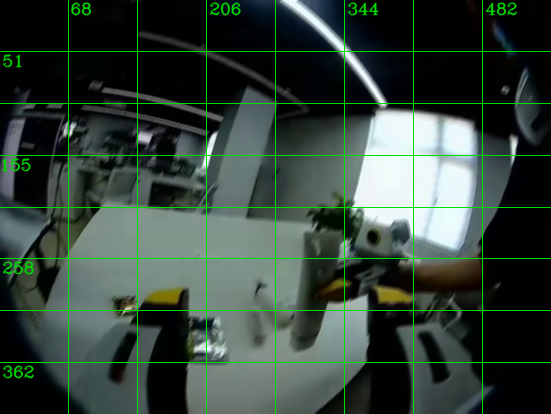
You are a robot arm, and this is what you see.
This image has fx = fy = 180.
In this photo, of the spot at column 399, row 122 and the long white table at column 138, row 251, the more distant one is the spot at column 399, row 122.
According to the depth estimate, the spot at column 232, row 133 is nine feet from the camera.
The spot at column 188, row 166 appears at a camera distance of twelve feet.
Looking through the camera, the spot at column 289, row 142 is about thirteen feet away.
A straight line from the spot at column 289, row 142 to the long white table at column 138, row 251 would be twelve feet long.
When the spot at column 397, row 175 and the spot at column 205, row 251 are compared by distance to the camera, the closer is the spot at column 205, row 251.
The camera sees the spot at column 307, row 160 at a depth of eleven feet.
